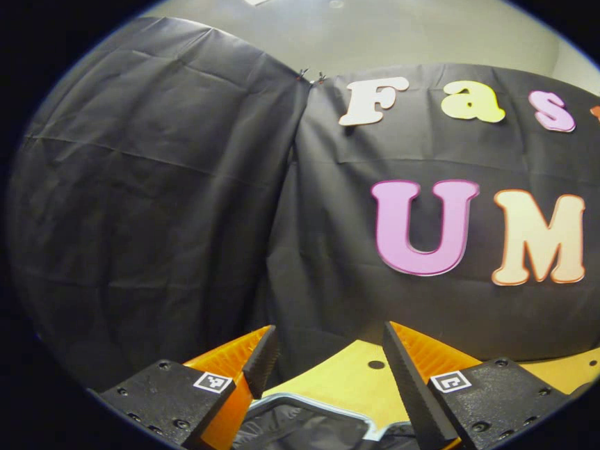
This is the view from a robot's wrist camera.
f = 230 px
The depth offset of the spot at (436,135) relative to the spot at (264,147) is -23.0 centimeters.
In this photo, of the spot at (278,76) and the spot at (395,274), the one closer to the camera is the spot at (395,274).
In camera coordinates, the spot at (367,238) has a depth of 70.0 centimeters.
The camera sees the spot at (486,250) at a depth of 44.0 centimeters.
